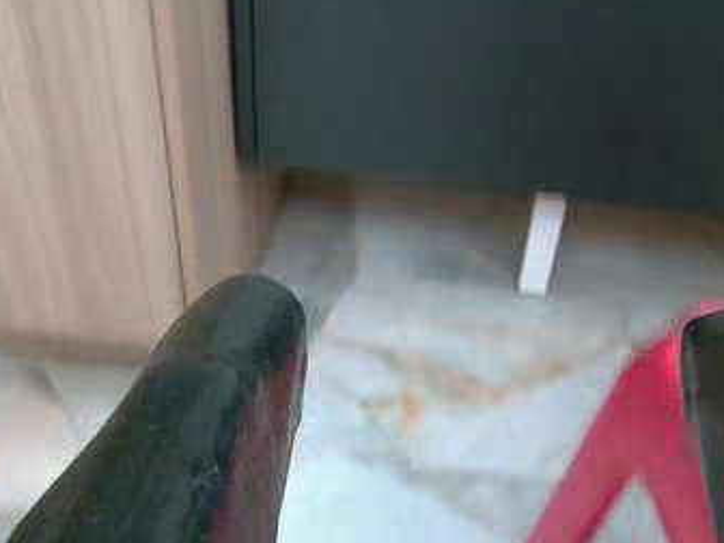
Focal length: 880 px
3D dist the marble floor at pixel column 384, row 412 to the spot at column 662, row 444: 58.7 cm
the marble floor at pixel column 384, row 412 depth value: 101.4 cm
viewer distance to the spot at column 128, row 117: 77.2 cm
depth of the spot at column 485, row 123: 92.4 cm
